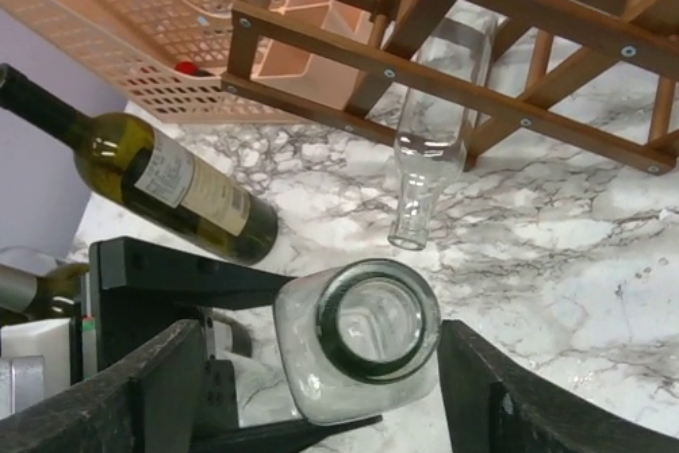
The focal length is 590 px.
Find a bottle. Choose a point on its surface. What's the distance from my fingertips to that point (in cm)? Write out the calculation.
Where the fingertips would meet: pixel (323, 334), depth ~ 14.9 cm
Bottle: pixel (139, 168), depth ~ 47.6 cm
Forward = object depth - fingertip depth = 47.6 - 14.9 = 32.7 cm
Right of the fingertips ~ -16.1 cm
Down from the fingertips ~ -9.3 cm
Straight-line distance = sqrt(forward**2 + right**2 + down**2) = sqrt(32.7**2 + (-16.1)**2 + (-9.3)**2) = 37.6 cm
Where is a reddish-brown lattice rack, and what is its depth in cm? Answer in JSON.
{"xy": [633, 26], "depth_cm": 31.0}
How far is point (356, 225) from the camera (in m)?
0.572
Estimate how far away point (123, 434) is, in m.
0.094
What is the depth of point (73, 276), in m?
0.445
